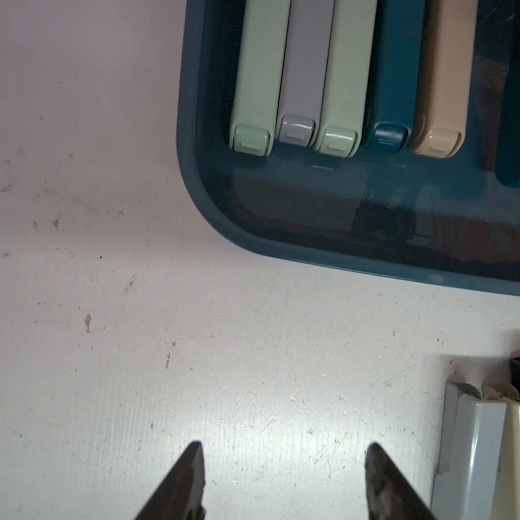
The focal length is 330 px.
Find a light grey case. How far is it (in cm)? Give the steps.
Position in the image: (294, 127)
Edge pixels: (284, 64), (325, 69)
Span in pixels = sqrt((325 - 284)^2 + (69 - 64)^2) = 41 px
Real span ≈ 2.6 cm
Depth = focal length * real span / span in pixels = 330 * 2.6 / 41 = 20.9 cm
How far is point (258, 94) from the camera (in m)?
0.201
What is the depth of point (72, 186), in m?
0.209
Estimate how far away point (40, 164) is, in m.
0.206
